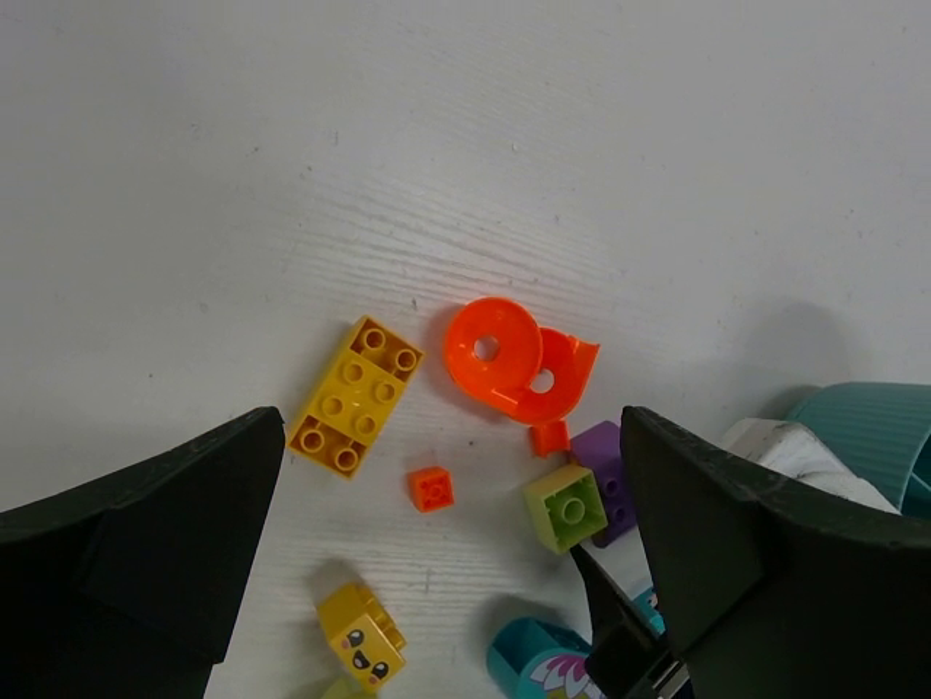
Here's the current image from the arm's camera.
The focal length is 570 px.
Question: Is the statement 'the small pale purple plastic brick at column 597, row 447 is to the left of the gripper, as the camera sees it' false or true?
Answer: false

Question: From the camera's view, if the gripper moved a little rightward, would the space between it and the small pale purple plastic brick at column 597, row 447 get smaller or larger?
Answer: smaller

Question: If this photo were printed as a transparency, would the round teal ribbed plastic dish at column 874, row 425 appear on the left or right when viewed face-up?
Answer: right

